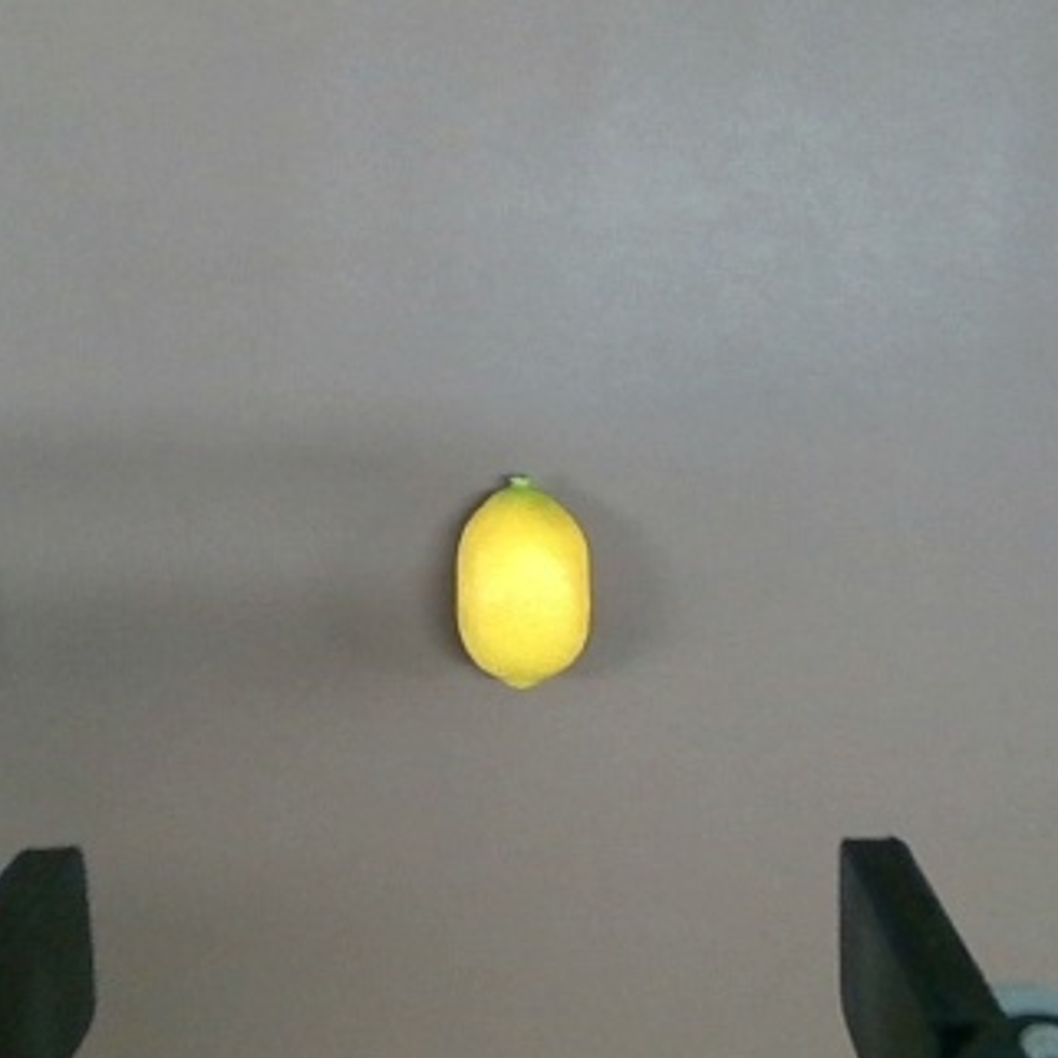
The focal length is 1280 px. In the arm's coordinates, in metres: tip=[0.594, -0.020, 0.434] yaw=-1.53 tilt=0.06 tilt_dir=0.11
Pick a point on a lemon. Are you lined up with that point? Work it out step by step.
Lemon: at (525, 545)
Where the gripper would land: (524, 472)
Error right in the picture: about 0.001 m
Error up in the picture: about -0.026 m
Picture right, in the arm's axes = (cos(yaw), sin(yaw)) = (cos(-1.53), sin(-1.53)) = (0.041, -0.999)
Picture up, in the arm's axes = (-sin(yaw), cos(yaw)) = (0.999, 0.041)
Move = error right * picture right + error up * picture up = 0.001 * (0.041, -0.999) + (-0.026) * (0.999, 0.041) = (-0.026, -0.002) m
New position = tip + move = (0.594, -0.020) + (-0.026, -0.002) = (0.568, -0.022) m
Length of the move = sqrt((-0.026)^2 + (-0.002)^2) = 0.026 m
Lined up (within 0.02 m)? 0.026 >= 0.02, so no
